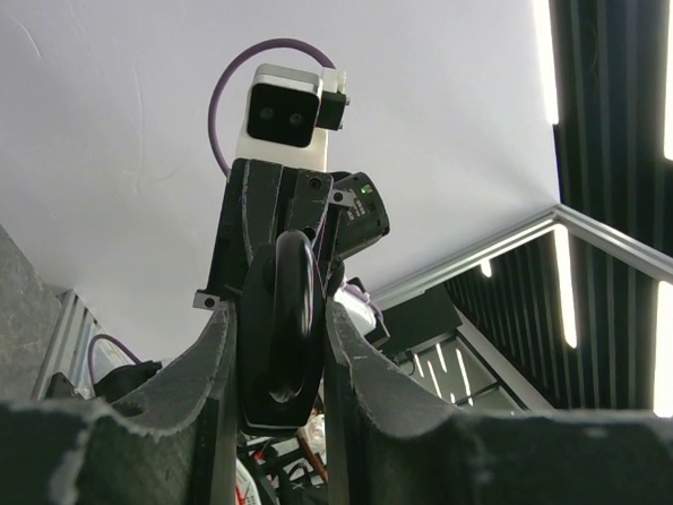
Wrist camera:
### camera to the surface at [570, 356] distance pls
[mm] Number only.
3787

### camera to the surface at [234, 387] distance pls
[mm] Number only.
107

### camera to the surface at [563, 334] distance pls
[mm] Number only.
3761

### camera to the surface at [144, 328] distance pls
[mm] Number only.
889

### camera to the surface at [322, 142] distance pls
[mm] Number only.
316

